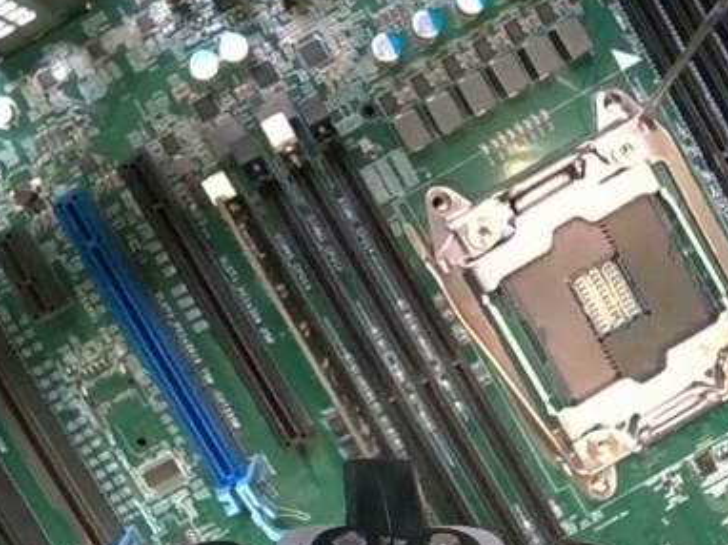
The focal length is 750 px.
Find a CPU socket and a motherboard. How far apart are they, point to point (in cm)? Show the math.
CPU socket: at (599, 284), depth ~ 21.4 cm
Motherboard: at (336, 195), depth ~ 21.1 cm
Difference in the image plane ~ 7.9 cm
Depth difference = 21.4 - 21.1 = 0.3 cm
Distance = sqrt(difference in the image plane**2 + depth difference**2) = sqrt(7.9**2 + 0.3**2) = 7.9 cm
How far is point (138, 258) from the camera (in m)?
0.212
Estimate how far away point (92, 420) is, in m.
0.213
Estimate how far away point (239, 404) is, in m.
0.213
